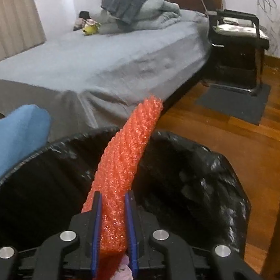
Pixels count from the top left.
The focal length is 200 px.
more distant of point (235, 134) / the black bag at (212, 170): point (235, 134)
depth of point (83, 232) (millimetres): 80
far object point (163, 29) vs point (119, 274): point (163, 29)
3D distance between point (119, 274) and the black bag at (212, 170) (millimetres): 209
